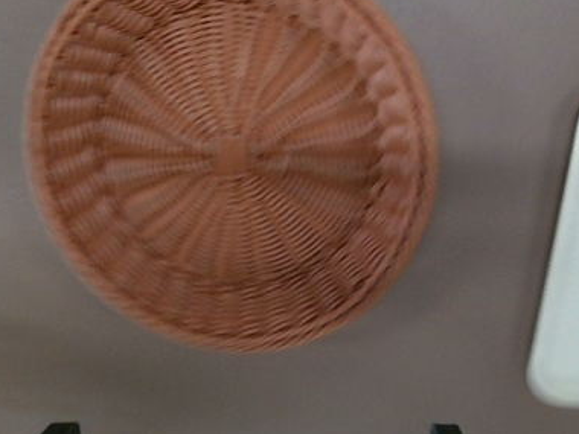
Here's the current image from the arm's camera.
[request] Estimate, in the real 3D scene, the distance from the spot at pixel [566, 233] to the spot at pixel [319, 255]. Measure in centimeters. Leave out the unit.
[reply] 19.3
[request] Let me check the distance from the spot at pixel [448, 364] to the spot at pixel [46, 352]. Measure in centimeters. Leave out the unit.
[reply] 36.6
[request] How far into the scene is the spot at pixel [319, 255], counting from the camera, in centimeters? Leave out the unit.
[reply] 47.3
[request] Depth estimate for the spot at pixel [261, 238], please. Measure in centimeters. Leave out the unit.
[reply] 47.6
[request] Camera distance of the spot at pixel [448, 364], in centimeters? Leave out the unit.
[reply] 49.9
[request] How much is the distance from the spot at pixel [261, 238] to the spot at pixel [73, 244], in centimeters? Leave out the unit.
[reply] 14.4
